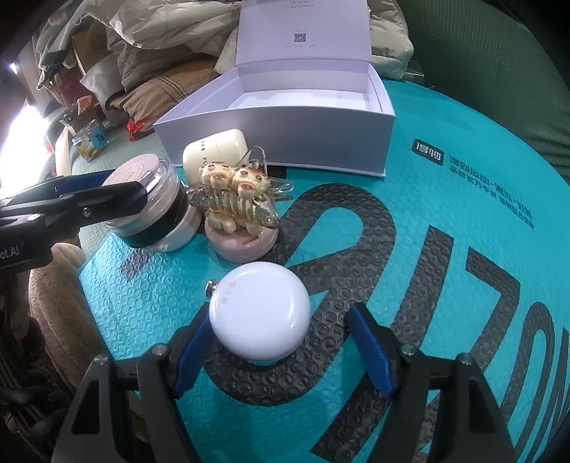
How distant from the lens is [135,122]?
0.315 m

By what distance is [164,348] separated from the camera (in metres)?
0.071

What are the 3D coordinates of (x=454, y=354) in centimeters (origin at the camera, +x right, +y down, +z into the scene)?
(10.5, 6.6, 9.1)

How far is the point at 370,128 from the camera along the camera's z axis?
0.440 feet

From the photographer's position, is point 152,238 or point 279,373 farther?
point 152,238

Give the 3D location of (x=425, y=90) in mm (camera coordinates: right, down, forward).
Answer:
(288, -315, 284)

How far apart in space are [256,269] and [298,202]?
0.074m

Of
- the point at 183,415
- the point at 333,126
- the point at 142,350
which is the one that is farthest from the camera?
the point at 333,126

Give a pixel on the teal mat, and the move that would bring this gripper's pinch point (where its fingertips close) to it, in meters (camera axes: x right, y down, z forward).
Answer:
[445, 221], offset (0.128, -0.056, 0.009)

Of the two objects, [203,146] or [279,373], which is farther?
[203,146]

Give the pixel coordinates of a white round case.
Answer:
(259, 315)

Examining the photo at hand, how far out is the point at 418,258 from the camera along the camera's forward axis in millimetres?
128

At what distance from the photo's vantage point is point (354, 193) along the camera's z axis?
16.1 cm

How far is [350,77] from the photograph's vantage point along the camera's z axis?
0.248 m

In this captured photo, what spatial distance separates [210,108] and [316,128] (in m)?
0.183

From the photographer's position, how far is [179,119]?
0.155m

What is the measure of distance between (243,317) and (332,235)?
81 mm

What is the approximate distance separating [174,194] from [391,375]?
0.496ft

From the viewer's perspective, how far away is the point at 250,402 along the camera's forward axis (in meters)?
0.096
